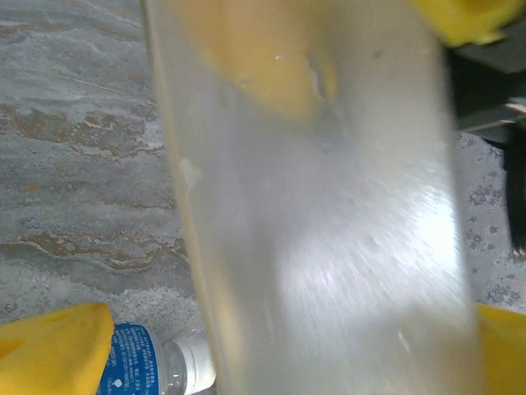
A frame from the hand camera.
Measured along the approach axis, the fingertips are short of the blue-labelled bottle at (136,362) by 1.5 in.
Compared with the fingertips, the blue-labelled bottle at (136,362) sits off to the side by 2.6 in to the left.
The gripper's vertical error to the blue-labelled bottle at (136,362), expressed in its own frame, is 2.7 in down.
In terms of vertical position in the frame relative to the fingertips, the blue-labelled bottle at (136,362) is further down.
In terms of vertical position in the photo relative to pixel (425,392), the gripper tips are further up.
